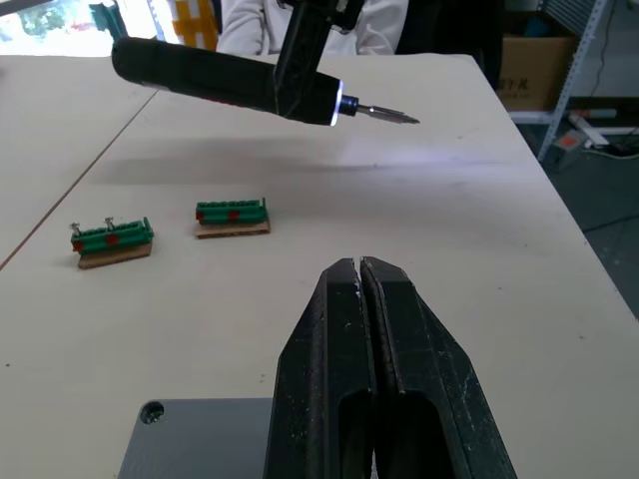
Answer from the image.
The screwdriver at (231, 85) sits 28.8cm from the camera.
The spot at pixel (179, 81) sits 28.9cm from the camera.
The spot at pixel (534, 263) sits 26.0cm from the camera.
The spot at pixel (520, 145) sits 37.5cm from the camera.
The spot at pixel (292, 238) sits 27.9cm from the camera.
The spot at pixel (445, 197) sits 31.5cm from the camera.
